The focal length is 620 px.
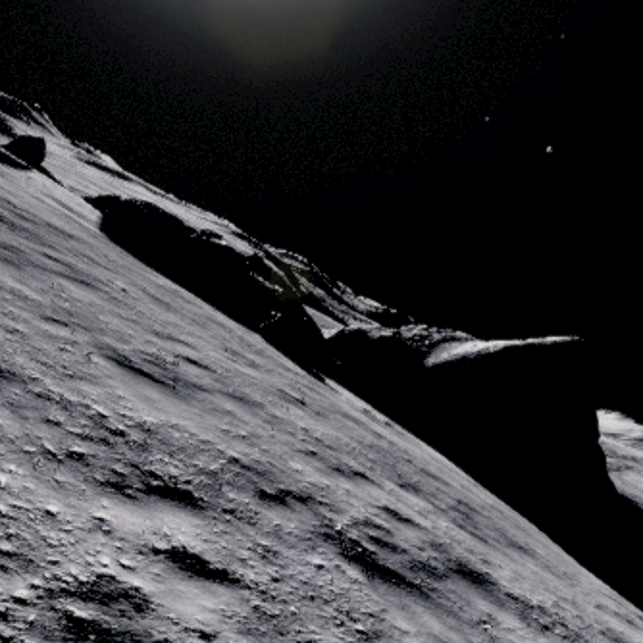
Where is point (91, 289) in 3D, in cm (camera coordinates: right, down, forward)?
(-414, -50, 1104)

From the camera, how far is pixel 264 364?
1316cm

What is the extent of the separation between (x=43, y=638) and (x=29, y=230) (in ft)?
40.0

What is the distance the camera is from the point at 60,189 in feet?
85.4

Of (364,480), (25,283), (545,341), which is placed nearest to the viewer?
(364,480)

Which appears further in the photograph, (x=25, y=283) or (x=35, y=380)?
(x=25, y=283)

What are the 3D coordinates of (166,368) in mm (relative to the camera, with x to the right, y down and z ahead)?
(-2239, 727, 8755)

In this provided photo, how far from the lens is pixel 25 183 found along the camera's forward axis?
20312 mm

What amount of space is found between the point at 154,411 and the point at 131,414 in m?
0.49

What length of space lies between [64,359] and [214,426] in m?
1.90

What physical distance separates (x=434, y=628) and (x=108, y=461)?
325cm

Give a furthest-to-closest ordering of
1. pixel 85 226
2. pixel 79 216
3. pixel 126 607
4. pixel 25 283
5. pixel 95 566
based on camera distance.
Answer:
pixel 79 216 → pixel 85 226 → pixel 25 283 → pixel 95 566 → pixel 126 607

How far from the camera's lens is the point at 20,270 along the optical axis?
32.2ft

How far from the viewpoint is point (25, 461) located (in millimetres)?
4441

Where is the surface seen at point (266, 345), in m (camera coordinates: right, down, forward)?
(-1.52, 0.76, 16.75)

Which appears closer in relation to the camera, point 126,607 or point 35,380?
point 126,607

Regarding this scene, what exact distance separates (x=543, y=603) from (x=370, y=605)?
12.8 feet

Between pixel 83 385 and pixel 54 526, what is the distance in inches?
112

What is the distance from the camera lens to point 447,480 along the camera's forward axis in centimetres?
1276

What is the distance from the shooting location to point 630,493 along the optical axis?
6538 cm

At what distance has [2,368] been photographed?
19.2 feet

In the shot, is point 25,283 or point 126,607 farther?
point 25,283

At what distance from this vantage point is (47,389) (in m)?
5.89
